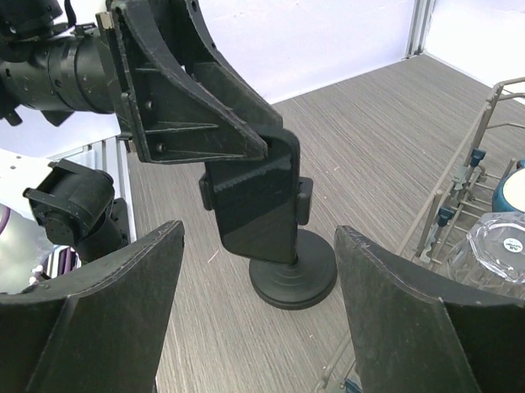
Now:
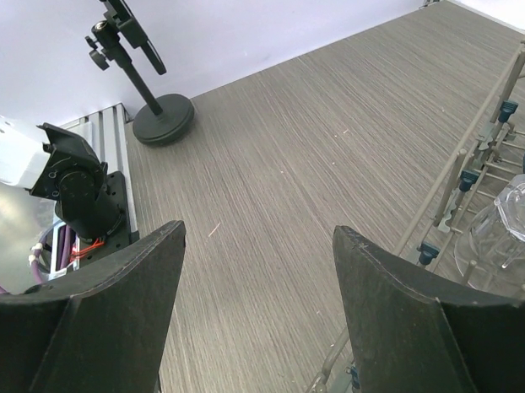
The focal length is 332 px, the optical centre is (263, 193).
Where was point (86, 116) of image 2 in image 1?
[89, 144]
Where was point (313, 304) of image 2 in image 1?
[306, 328]
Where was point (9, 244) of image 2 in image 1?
[7, 267]
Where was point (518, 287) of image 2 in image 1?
hidden
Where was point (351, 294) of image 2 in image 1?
on the gripper
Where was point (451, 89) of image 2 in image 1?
[430, 134]
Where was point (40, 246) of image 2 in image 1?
[40, 268]
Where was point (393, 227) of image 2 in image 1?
hidden
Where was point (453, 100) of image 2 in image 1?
[432, 144]
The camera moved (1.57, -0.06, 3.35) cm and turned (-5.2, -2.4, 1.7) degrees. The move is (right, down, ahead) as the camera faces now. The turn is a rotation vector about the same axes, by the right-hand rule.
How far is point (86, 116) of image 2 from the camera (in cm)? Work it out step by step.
In image 1: (89, 144)
Lens distortion: small
Corrected for the turn = (89, 144) rotated by (5.2, 2.4, -1.7) degrees = (102, 119)
Parallax in x = 102 - 86 = 16 px
Pixels from centre = 102 - 263 = -161 px
Depth = (focal length × move right - pixels from centre × move ahead) / parallax = (332 × 1.57 - (-161) × 3.35) / 16 = (521.24 - (-539.35)) / 16 = 1060.59 / 16 = 66.3 cm
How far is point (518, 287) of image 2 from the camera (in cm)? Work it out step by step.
In image 1: hidden, so can't triangulate
Depth by eye ≈ 25.1 cm
